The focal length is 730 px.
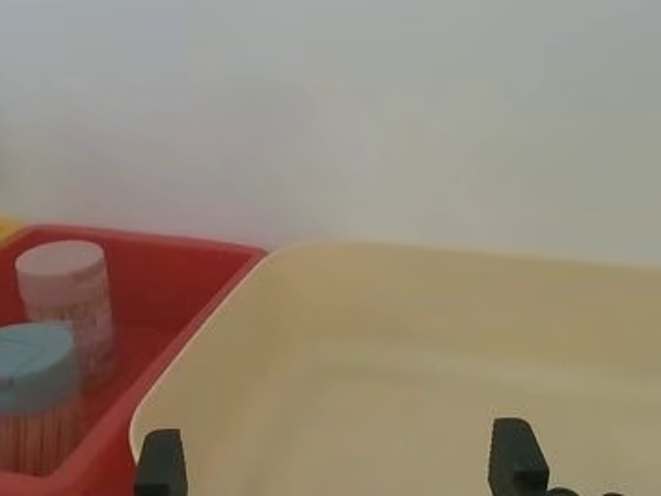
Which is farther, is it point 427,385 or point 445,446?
point 427,385

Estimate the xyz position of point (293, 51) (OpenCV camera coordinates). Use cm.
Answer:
(-2.2, -11.5, 43.7)

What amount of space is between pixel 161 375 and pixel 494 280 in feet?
0.723

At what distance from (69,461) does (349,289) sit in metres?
0.232

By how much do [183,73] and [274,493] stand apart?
25.8 cm

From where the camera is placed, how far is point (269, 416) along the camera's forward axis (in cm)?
41.3

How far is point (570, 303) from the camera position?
0.445m

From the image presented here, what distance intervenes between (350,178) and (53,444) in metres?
0.235

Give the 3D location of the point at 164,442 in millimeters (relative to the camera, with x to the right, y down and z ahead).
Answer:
(-38, 44, 162)

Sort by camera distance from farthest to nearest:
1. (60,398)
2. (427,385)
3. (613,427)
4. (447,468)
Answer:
(427,385), (613,427), (447,468), (60,398)

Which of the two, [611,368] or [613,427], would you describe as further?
[611,368]

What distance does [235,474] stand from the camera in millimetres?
369

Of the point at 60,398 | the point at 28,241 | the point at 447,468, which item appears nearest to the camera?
the point at 60,398

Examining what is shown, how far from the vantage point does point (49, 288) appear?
40.1 cm

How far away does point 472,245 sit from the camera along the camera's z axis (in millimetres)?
455

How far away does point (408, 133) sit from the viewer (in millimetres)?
440

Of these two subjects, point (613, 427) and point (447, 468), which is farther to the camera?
point (613, 427)

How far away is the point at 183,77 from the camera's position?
0.459 meters

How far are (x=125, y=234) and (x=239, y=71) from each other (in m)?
0.135

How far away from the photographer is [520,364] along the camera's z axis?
0.460 metres

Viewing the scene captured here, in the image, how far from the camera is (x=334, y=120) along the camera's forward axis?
1.468ft

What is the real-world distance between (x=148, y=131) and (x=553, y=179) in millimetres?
255

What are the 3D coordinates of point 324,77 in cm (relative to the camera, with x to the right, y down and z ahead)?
(-0.4, -10.0, 43.9)
